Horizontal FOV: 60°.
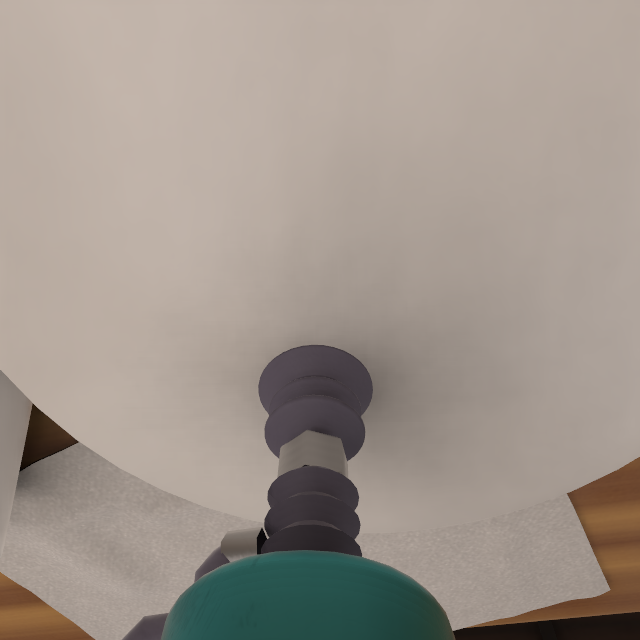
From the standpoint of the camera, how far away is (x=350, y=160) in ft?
0.31

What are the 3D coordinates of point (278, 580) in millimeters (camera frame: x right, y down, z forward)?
(-5, 30, 64)

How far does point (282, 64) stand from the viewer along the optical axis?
8.6 centimetres

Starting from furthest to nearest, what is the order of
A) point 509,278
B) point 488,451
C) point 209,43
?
1. point 488,451
2. point 509,278
3. point 209,43

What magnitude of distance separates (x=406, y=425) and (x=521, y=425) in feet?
0.09

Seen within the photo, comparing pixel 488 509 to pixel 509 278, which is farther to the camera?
pixel 488 509

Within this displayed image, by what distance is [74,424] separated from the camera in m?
0.13

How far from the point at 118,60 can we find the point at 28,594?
0.32 meters

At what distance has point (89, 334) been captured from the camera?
11.4cm

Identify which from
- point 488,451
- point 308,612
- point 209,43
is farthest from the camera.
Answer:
point 488,451

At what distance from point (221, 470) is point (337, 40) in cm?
9.8

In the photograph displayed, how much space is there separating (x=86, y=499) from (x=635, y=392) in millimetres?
233

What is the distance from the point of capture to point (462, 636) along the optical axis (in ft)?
4.51

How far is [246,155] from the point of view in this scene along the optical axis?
3.69 inches

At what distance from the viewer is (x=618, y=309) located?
11.0 cm

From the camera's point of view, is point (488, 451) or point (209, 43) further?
point (488, 451)

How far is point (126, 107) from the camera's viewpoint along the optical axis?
0.293ft

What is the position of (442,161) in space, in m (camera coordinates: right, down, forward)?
(0.021, -0.027, 0.094)

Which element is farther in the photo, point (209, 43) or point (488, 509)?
point (488, 509)

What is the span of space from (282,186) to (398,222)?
0.071 feet

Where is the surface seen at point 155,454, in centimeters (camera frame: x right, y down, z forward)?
(-3.9, 3.2, 13.2)

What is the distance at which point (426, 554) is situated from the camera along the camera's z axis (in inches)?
11.05

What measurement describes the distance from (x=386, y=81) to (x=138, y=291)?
0.06 m
